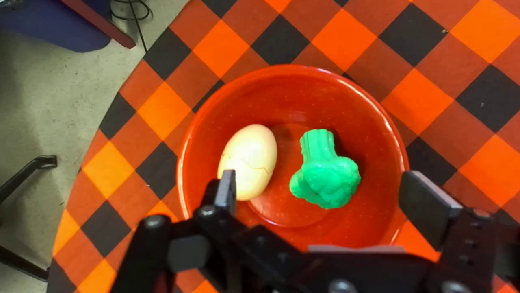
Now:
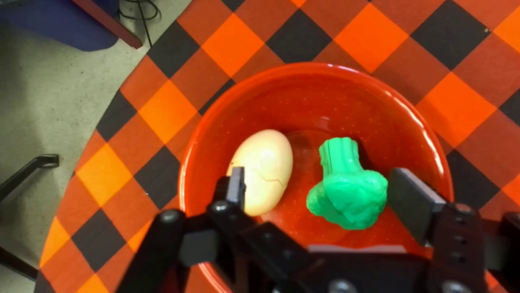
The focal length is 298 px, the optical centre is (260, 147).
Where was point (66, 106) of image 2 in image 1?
[61, 107]
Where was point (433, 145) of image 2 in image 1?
[394, 134]
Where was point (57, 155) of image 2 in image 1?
[55, 156]
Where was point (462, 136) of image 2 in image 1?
[424, 125]
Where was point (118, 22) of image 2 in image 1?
[110, 22]
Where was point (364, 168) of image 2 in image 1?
[338, 155]
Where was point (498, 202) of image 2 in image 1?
[456, 181]
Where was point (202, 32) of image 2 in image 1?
[192, 37]
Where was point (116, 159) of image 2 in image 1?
[119, 155]
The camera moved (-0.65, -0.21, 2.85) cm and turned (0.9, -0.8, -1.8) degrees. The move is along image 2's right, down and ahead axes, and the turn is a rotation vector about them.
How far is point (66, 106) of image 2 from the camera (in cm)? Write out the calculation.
In image 1: (61, 107)
Lens distortion: small
With the camera's turn undone = (61, 107) rotated by (-0.9, 0.8, 1.8) degrees = (69, 106)
Parallax in x = 69 − 66 = 3 px, too small to triangulate
Depth by eye ≈ 109.6 cm
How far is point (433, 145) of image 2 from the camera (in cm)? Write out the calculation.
In image 1: (394, 134)
Lens distortion: small
With the camera's turn undone = (394, 134) rotated by (-0.9, 0.8, 1.8) degrees = (399, 143)
Parallax in x = 399 − 433 = -34 px
Pixels from centre = 399 − 260 = 139 px
Depth = (focal length × move right − pixels from centre × move ahead) / parallax = (298 × (-0.65) − 139 × 2.85) / (-34) = (-193.7 − 396.15) / (-34) = -589.85 / (-34) = 17.3 cm
